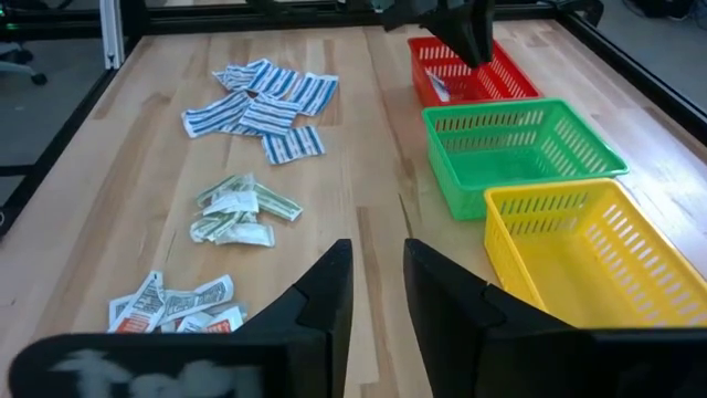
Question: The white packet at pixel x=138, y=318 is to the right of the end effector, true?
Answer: no

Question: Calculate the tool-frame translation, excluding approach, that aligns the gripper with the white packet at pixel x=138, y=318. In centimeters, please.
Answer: left: 16.8 centimeters / down: 12.1 centimeters

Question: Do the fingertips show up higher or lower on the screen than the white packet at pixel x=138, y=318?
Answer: higher

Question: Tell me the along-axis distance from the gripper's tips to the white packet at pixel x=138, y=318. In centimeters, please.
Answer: 11.7 centimeters

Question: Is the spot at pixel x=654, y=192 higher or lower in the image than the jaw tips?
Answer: higher

